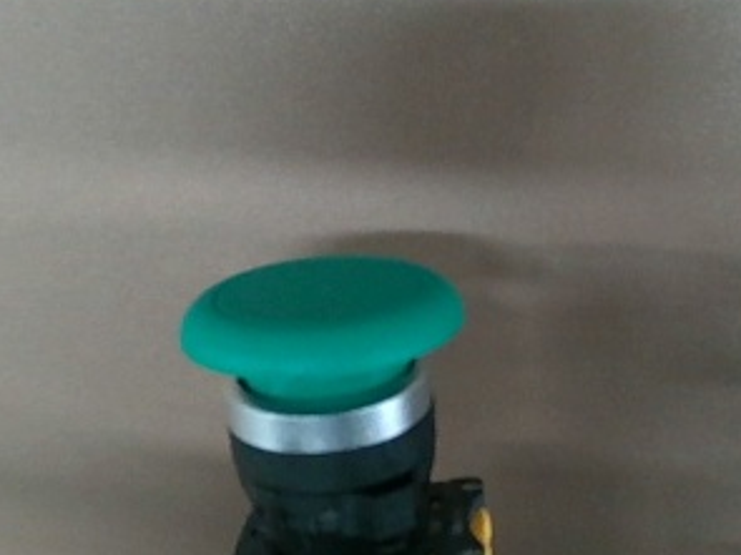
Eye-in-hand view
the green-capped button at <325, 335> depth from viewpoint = 0.127 metres
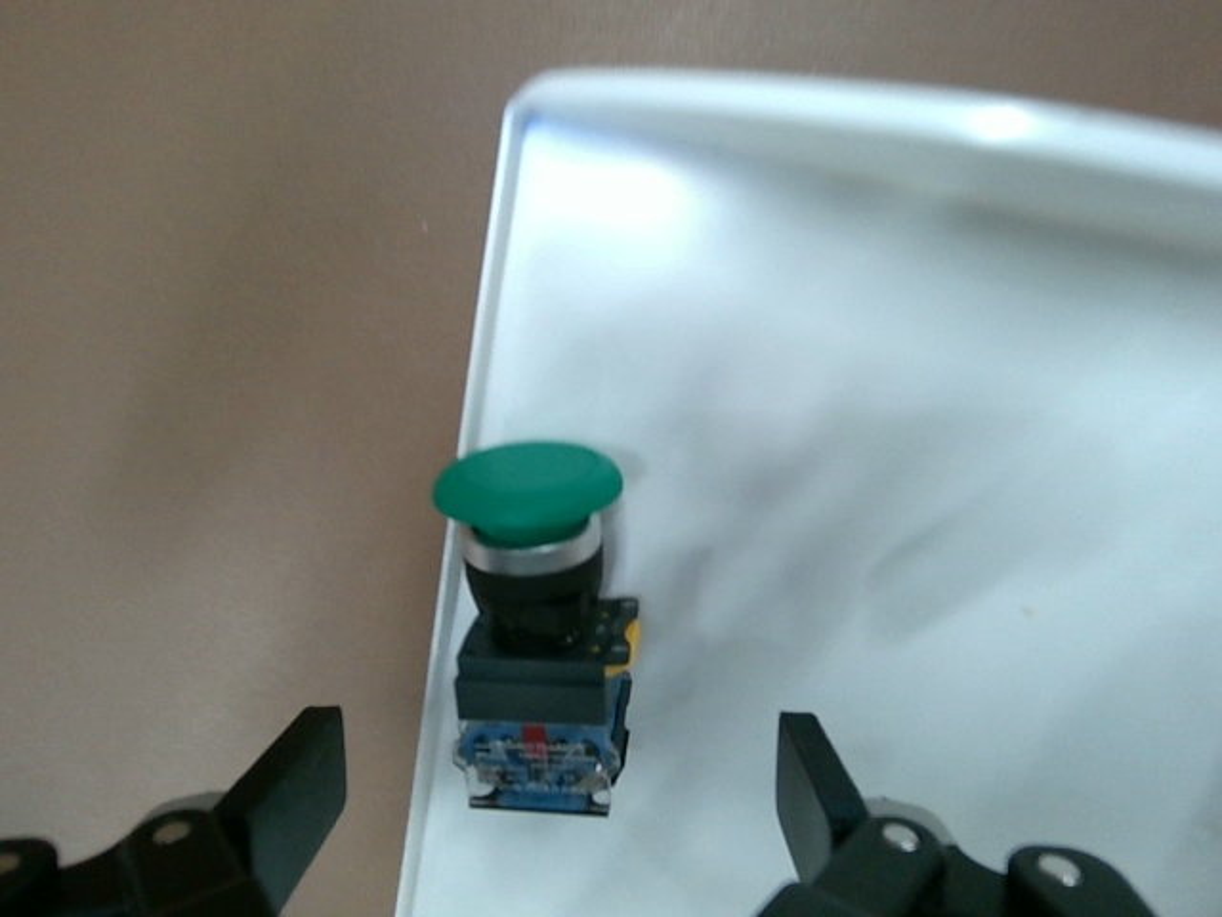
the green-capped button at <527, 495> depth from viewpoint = 0.189 metres
